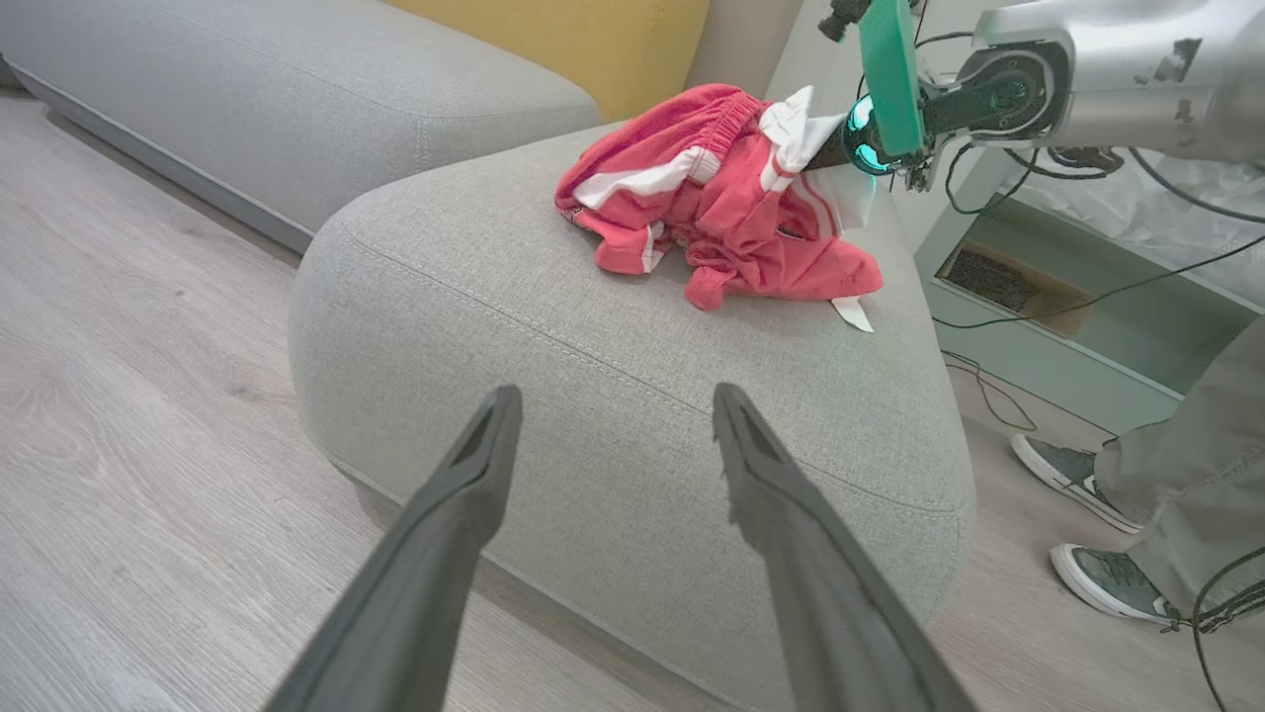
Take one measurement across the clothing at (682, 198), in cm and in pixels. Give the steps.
Physical size ≈ 23.5 cm
Edge pixels: (560, 209), (874, 183)
Size in pixels = √((874 - 560)² + (209 - 183)²) = 315 px
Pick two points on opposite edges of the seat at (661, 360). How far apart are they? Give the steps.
Physical size ≈ 51.0 cm
Edge pixels: (378, 189), (965, 545)
Size in pixels = √((965 - 378)² + (545 - 189)²) = 687 px
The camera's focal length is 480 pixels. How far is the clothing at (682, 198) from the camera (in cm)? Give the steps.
Distance from the camera = focal length · physical size / size in pixels = 480 · 23.5 / 315 = 35.8 cm
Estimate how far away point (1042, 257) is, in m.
1.258
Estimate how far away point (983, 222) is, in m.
1.248
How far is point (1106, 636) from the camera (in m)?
0.692
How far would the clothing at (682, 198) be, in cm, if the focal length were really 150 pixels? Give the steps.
Distance from the camera = focal length · physical size / size in pixels = 150 · 23.5 / 315 = 11.2 cm
